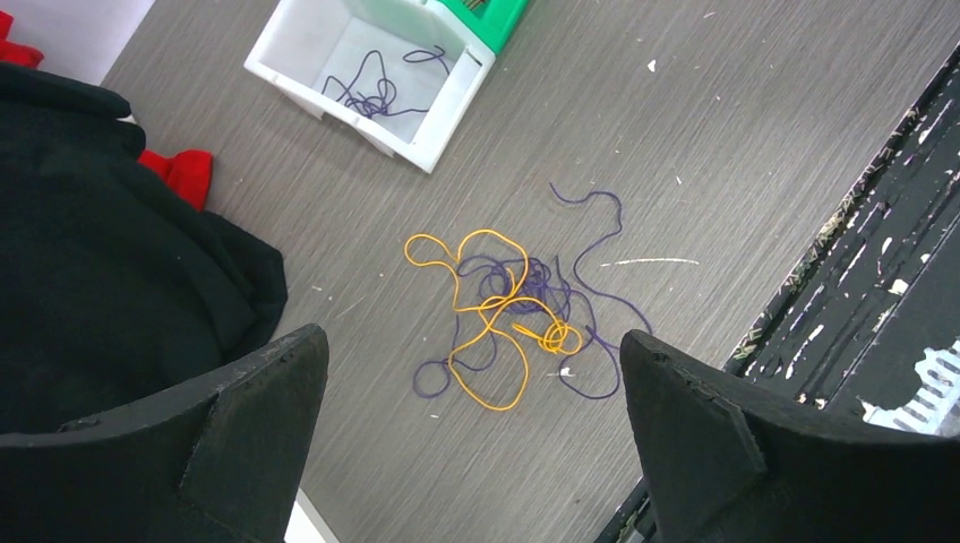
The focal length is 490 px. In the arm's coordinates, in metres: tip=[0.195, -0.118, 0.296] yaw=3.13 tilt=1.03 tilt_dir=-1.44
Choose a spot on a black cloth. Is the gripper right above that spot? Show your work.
Black cloth: at (145, 287)
Where the gripper would land: (546, 339)
Offset right in the picture ≈ -0.300 m
Offset up in the picture ≈ 0.039 m
Picture right, in the arm's axes = (cos(yaw), sin(yaw)) = (cos(3.13), sin(3.13)) = (-1.000, 0.012)
Picture up, in the arm's axes = (-sin(yaw), cos(yaw)) = (-0.012, -1.000)
Move = offset right × picture right + offset up × picture up = -0.300 × (-1.000, 0.012) + 0.039 × (-0.012, -1.000) = (0.300, -0.043) m
New position = tip + move = (0.195, -0.118) + (0.300, -0.043) = (0.495, -0.161) m
Distance to move = √(0.300² + (-0.043)²) = 0.303 m
Lined up (within 0.02 m)? 0.303 ≥ 0.02, so no
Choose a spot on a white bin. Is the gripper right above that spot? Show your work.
White bin: at (322, 34)
Where the gripper would land: (546, 339)
Offset right in the picture ≈ -0.207 m
Offset up in the picture ≈ 0.292 m
Picture right, in the arm's axes = (cos(yaw), sin(yaw)) = (cos(3.13), sin(3.13)) = (-1.000, 0.012)
Picture up, in the arm's axes = (-sin(yaw), cos(yaw)) = (-0.012, -1.000)
Move = offset right × picture right + offset up × picture up = -0.207 × (-1.000, 0.012) + 0.292 × (-0.012, -1.000) = (0.203, -0.294) m
New position = tip + move = (0.195, -0.118) + (0.203, -0.294) = (0.398, -0.412) m
Distance to move = √(0.203² + (-0.294)²) = 0.357 m
Lined up (within 0.02 m)? 0.357 ≥ 0.02, so no
